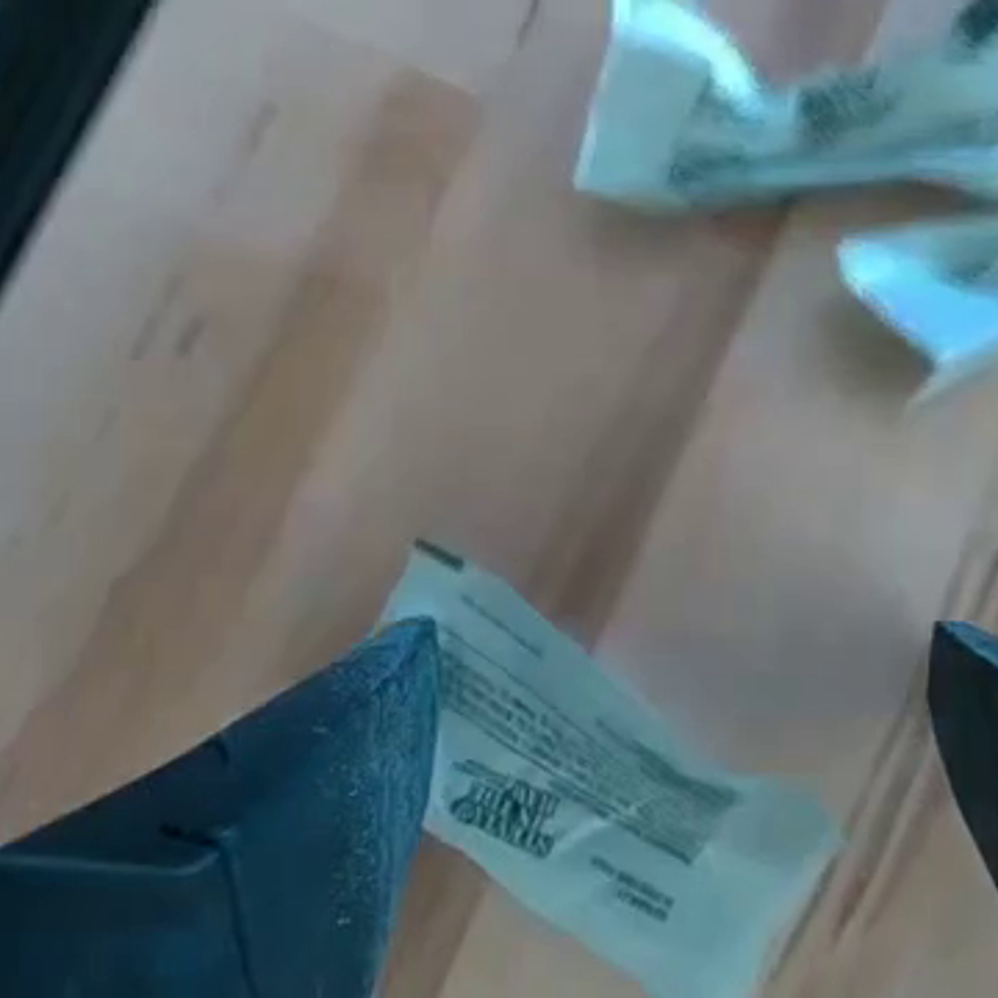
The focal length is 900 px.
Find the gripper displacement, left-right and up-down in the camera view, that aligns it with the single flat sachet at (583, 772).
1.4 cm left and 1.6 cm down in the end effector's frame.

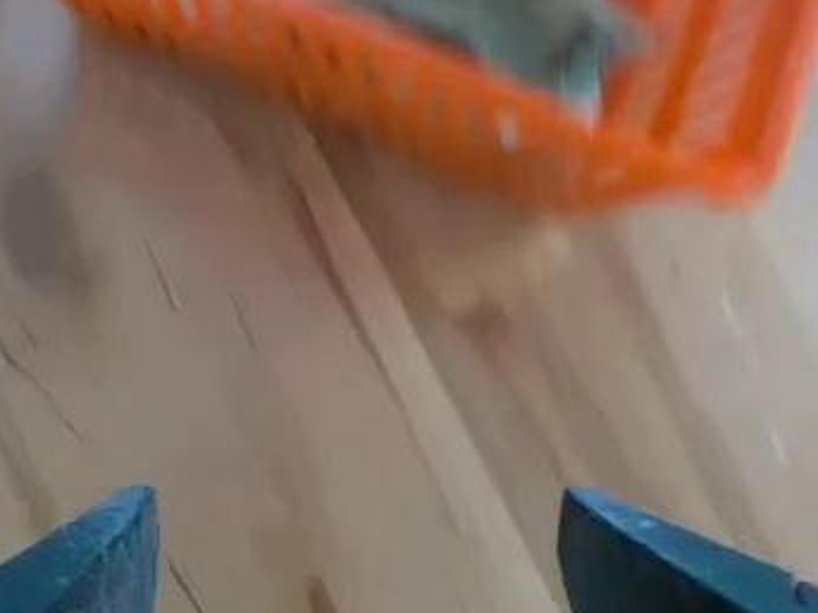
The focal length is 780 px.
Find the gripper displacement, left-right and up-down in the camera view, that aligns it with the orange tray at (475, 120).
2.3 cm right and 5.1 cm up in the end effector's frame.

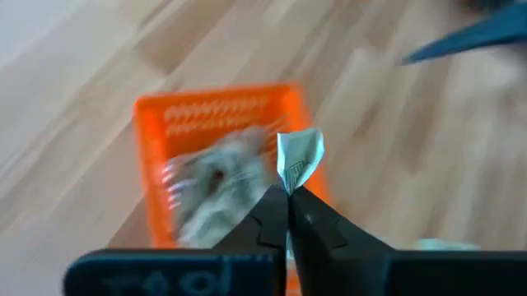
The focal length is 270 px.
Find the gripper displacement, left-right and up-down in the camera view, that aligns it with the tray at (215, 105).
4.6 cm left and 2.0 cm up in the end effector's frame.

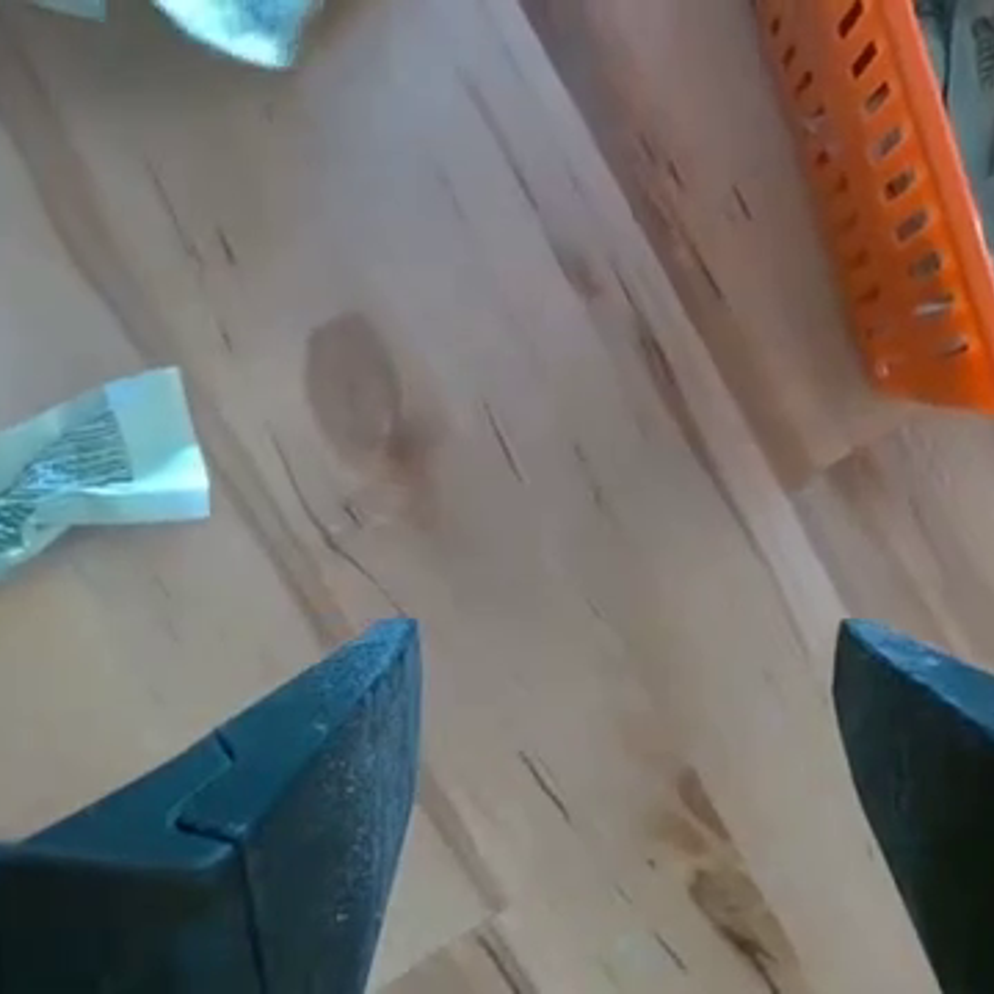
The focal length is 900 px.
Find the gripper displacement, left-right and up-down in the camera view, that aligns it with the loose sachets at (31, 484).
10.2 cm left and 0.3 cm up in the end effector's frame.

